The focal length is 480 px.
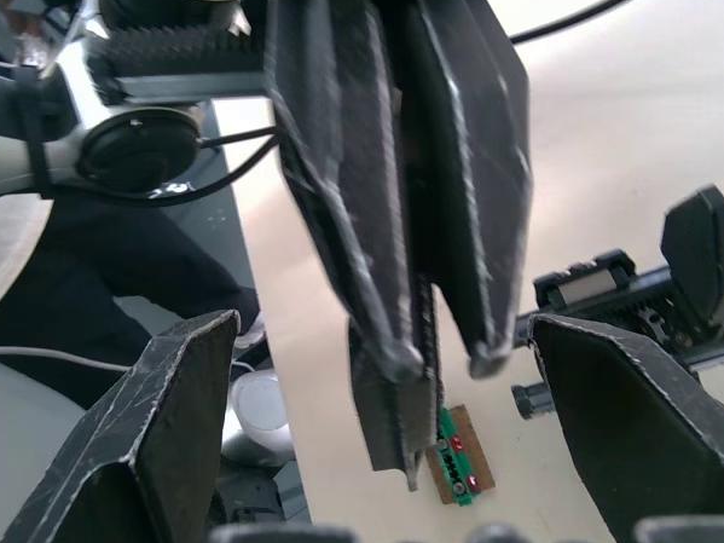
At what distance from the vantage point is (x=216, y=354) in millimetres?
89

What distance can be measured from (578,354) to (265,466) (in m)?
0.38

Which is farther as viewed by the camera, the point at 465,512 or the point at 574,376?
the point at 465,512

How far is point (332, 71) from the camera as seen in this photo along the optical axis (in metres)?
0.07

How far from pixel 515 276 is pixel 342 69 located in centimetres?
3.9

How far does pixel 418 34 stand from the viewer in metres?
0.07

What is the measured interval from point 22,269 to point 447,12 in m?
0.66

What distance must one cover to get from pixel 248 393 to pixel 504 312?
39.4 cm

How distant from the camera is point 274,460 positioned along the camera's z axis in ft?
1.34

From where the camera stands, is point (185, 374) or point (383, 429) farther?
point (383, 429)

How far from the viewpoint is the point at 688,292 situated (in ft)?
0.45

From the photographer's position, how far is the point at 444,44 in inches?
2.73

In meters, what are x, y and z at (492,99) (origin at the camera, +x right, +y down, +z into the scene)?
(0.019, -0.025, 0.069)

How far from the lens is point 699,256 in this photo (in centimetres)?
12.6

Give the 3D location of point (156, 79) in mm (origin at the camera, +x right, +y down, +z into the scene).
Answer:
(-53, -50, 124)

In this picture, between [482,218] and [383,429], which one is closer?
[482,218]

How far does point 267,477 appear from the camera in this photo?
16.12 inches

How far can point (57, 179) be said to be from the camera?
10.17 inches

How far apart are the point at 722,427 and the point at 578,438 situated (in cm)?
2.8

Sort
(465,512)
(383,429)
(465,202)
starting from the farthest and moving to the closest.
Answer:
1. (465,512)
2. (383,429)
3. (465,202)

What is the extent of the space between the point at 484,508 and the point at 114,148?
0.25m

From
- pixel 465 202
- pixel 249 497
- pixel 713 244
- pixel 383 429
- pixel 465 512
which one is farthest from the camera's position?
pixel 249 497

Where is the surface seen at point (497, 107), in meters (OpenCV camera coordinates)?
(0.020, -0.024, 0.069)
